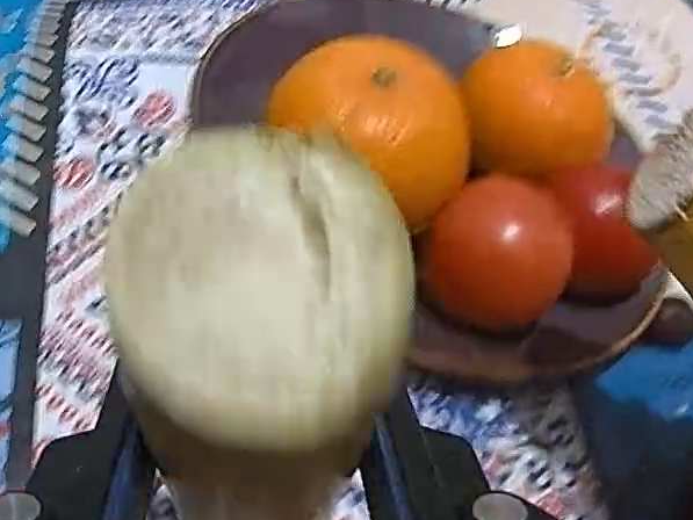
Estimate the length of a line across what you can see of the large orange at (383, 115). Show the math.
Actual span ~ 6.3 cm
Edge pixels: (303, 56), (466, 177)
Apparent span = sqrt((466 - 303)**2 + (177 - 56)**2) = 203 px
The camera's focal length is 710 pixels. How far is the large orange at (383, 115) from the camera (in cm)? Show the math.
Depth = focal length * actual span / apparent span = 710 * 6.3 / 203 = 22.0 cm
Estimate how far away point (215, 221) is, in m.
0.082
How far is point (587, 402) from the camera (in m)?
0.211
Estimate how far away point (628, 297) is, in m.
0.229
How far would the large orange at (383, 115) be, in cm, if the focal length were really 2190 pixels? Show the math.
Depth = focal length * actual span / apparent span = 2190 * 6.3 / 203 = 68.0 cm
